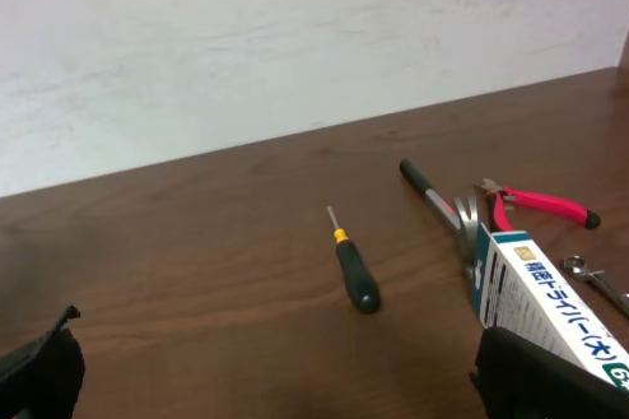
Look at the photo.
Along the approach direction, how far must the gripper still advance to reach the silver wrench at (x=572, y=268)? Roughly is fine. Reply in plain English.
Estimated 19 cm.

Determine the left-right offset of the silver wrench at (x=572, y=268) from the fingertips. Roughly is fine. Reply in plain English.
That's 22 cm right.

